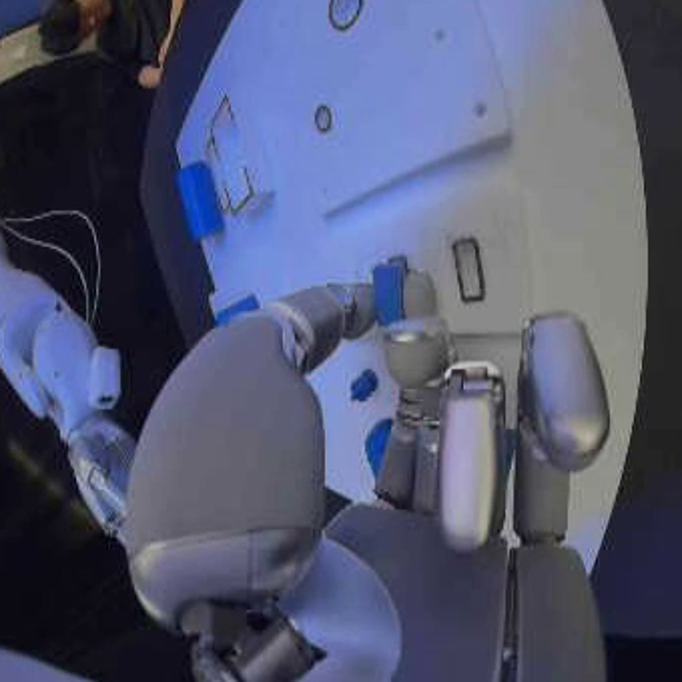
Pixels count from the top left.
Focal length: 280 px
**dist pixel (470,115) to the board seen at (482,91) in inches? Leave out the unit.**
0.4

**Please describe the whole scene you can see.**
A grey and silver robotic hand reaches over a white table with rounded edges, holding a small blue piece near a white board with dark-outlined openings. Other blue pieces lie around the table. A white robotic arm is at the left, and part of a person can be seen in the top left corner.

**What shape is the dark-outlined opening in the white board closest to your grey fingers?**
It is a narrow rectangle with rounded corners.

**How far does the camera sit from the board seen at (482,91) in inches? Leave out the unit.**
3.1

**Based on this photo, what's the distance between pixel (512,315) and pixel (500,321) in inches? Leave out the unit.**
0.2

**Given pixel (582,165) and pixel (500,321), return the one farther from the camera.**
pixel (500,321)

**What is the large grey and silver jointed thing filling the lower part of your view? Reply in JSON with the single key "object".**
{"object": "robotic hand"}

